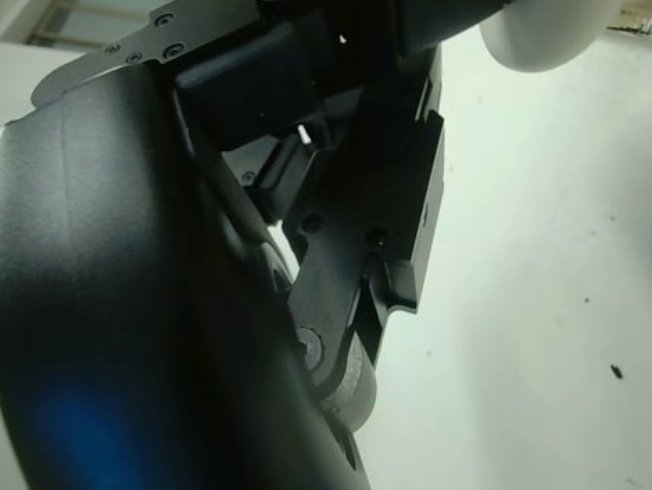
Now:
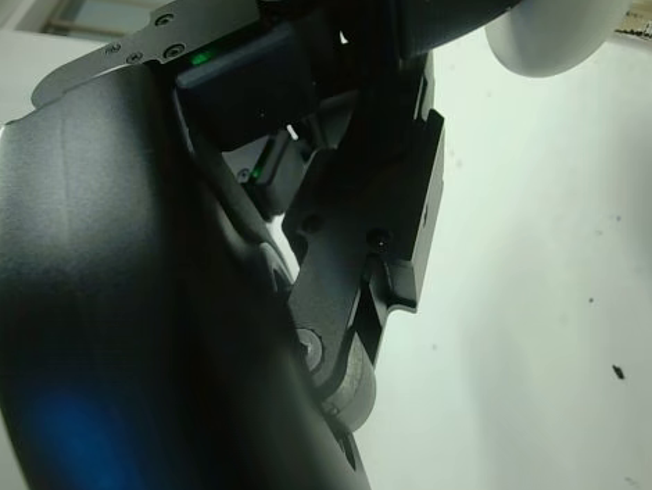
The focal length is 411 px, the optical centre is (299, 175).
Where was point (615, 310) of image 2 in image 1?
[613, 305]
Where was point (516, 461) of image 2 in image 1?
[519, 461]
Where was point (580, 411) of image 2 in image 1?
[582, 407]
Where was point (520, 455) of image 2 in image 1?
[523, 455]
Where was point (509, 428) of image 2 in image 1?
[511, 428]
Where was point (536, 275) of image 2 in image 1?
[534, 274]
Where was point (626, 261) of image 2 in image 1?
[623, 257]
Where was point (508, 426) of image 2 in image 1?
[510, 426]
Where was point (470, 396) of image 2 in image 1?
[471, 398]
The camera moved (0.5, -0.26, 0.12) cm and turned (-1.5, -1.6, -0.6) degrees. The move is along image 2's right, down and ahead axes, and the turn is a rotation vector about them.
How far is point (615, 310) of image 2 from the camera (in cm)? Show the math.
In image 1: (613, 305)
Lens distortion: small
With the camera's turn undone = (613, 305) rotated by (1.5, 1.6, 0.6) degrees = (628, 299)
Disparity in x = 628 - 615 = 13 px
Pixels from centre = 628 - 299 = 329 px
Depth = (focal length * move right - pixels from centre * move ahead) / disparity = (411 * 0.5 - 329 * 0.12) / 13 = (205.5 - 39.48) / 13 = 166.02 / 13 = 12.8 cm
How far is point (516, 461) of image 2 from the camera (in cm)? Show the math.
In image 1: (519, 461)
Lens distortion: small
With the camera's turn undone = (519, 461) rotated by (1.5, 1.6, 0.6) degrees = (527, 452)
Disparity in x = 527 - 516 = 11 px
Pixels from centre = 527 - 299 = 228 px
Depth = (focal length * move right - pixels from centre * move ahead) / disparity = (411 * 0.5 - 228 * 0.12) / 11 = (205.5 - 27.36) / 11 = 178.14 / 11 = 16.2 cm
